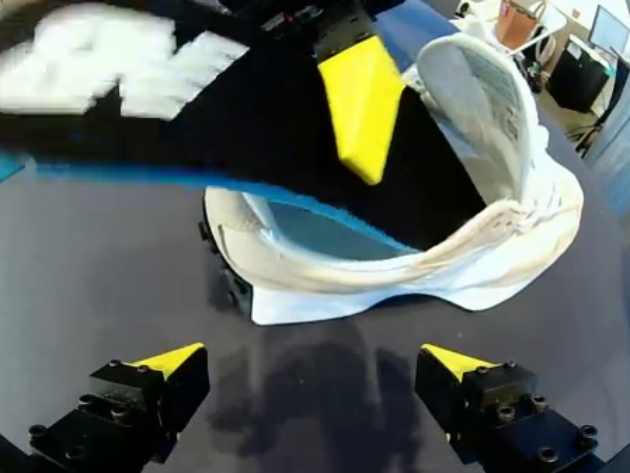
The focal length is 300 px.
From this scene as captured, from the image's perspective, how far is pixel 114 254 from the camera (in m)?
0.21

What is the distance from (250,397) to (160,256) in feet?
0.42

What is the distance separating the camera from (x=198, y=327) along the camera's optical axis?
0.614 feet

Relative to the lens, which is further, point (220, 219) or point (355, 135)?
point (220, 219)

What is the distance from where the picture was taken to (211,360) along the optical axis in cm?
17.7

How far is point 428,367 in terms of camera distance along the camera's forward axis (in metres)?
0.10

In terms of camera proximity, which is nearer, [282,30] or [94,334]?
[282,30]

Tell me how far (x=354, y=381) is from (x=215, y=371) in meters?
0.09

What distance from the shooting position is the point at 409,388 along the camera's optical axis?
169 mm

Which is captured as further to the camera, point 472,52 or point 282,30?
point 282,30

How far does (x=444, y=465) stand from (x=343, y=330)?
0.12 meters

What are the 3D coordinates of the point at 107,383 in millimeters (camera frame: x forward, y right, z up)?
(60, -58, -41)

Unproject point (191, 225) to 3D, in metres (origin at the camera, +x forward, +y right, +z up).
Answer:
(0.224, -0.099, 0.009)

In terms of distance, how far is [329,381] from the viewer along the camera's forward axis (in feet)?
0.57

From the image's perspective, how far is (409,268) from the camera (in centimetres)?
11.6

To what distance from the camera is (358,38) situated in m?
0.08

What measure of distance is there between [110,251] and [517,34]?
184.4 cm
